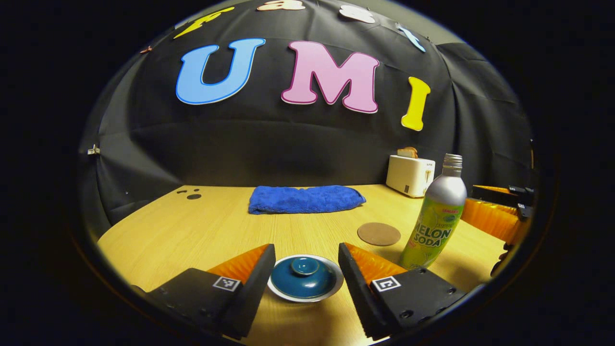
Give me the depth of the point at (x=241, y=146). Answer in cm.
Roughly 47.0 cm.
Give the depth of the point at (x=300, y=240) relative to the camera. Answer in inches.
The point at (x=300, y=240) sits about 10.5 in away.
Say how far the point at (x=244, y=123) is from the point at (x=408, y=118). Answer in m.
I'd say 0.671 m.
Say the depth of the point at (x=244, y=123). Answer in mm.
I'd say 439 mm.
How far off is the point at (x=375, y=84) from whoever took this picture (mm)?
Around 453 mm.
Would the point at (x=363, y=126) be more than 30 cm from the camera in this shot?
Yes.
